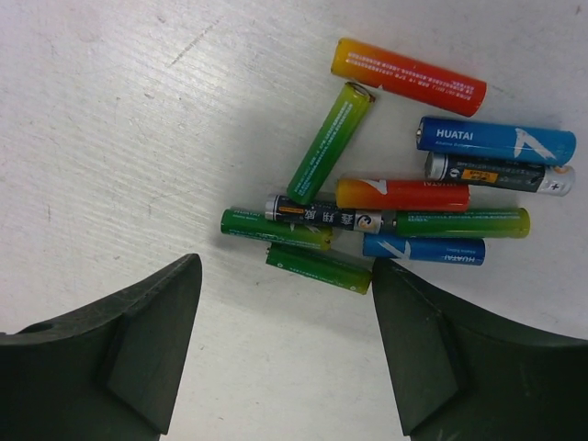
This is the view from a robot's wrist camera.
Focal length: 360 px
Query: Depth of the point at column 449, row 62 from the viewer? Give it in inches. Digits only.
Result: 4.0
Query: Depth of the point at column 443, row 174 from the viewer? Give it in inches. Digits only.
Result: 4.4
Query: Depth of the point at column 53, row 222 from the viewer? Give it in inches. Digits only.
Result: 6.7
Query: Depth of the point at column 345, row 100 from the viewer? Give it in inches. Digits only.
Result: 4.2
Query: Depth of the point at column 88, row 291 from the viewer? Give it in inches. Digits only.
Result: 7.7
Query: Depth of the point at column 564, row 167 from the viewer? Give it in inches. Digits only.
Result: 4.3
